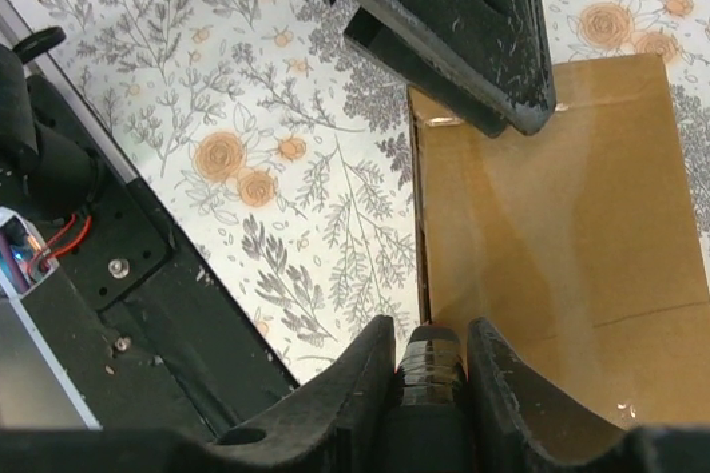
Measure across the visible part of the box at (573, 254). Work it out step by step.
Physical size ≈ 11.0 cm
Edges: (422, 280), (696, 234)
Apparent size = √((696 − 422)² + (280 − 234)²) = 278 px
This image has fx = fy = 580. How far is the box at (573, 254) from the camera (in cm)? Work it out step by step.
Depth = focal length × physical size ÷ apparent size = 580 × 11.0 ÷ 278 = 22.9 cm
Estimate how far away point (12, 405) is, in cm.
40.6
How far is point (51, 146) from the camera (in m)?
0.380
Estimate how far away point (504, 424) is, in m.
0.082
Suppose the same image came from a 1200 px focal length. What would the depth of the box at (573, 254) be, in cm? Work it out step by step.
Depth = focal length × physical size ÷ apparent size = 1200 × 11.0 ÷ 278 = 47.5 cm
